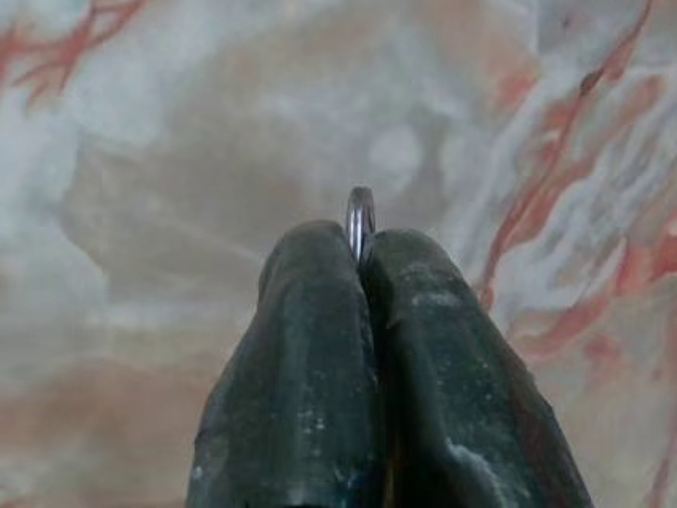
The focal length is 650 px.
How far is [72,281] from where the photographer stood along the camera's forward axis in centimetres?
22.5

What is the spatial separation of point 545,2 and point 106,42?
176 millimetres

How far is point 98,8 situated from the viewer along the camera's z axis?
0.622 ft

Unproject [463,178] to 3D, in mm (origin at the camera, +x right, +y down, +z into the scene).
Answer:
(55, -34, 290)

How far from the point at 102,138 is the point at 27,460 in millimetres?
135

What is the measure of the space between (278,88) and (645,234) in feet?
0.802

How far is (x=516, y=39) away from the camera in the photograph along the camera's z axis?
26.8 cm

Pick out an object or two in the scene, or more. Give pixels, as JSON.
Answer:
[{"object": "thin metal key ring", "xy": [358, 208]}]

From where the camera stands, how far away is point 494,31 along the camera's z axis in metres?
0.261

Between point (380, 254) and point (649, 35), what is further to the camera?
point (649, 35)

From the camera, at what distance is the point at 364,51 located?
239mm

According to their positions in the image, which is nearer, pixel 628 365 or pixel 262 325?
pixel 262 325

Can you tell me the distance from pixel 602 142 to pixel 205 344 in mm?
213

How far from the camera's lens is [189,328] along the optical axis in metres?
0.257

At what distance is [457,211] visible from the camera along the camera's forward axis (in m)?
0.297

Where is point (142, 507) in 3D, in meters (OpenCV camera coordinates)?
(-0.089, 0.114, 0.287)

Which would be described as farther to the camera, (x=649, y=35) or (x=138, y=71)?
(x=649, y=35)

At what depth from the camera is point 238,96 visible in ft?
0.734
